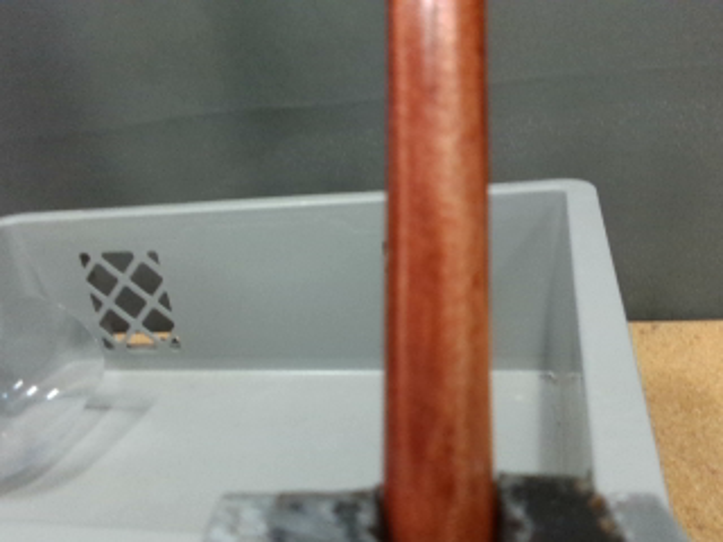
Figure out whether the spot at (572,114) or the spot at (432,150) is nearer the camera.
The spot at (432,150).
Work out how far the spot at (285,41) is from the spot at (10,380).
About 314 millimetres.
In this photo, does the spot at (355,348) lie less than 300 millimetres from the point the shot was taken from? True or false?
False.
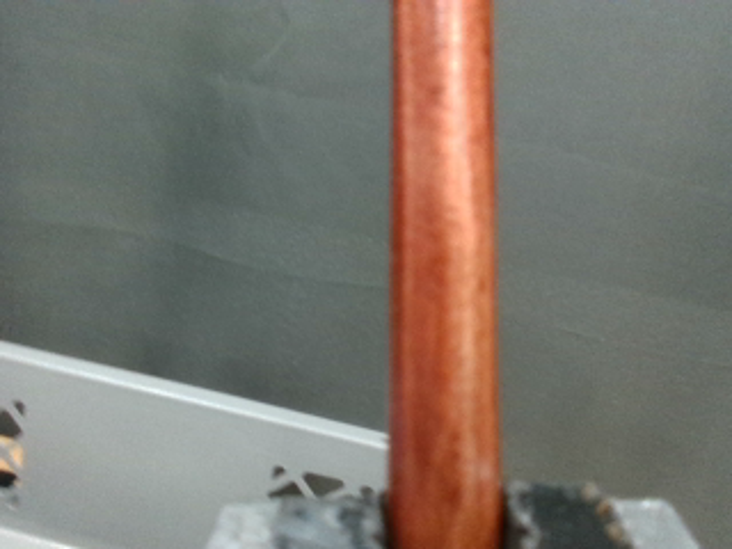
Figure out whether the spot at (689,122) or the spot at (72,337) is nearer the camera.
The spot at (689,122).
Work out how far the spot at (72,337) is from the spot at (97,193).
About 125 millimetres.
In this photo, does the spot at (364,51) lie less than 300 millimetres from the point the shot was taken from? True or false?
False.
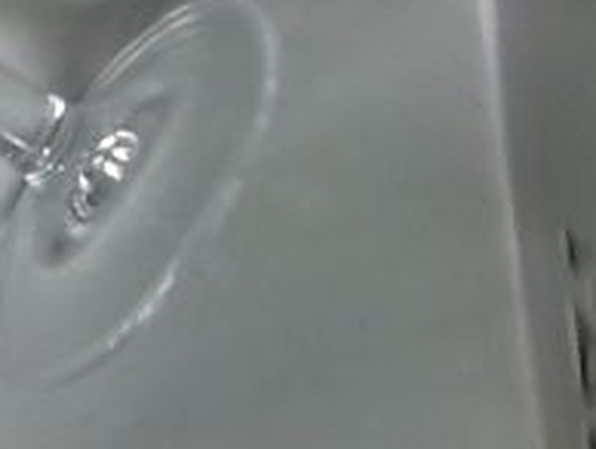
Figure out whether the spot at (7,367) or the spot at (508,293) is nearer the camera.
The spot at (7,367).
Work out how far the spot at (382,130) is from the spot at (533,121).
About 30 millimetres.
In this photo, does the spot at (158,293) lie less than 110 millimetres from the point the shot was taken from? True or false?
False.
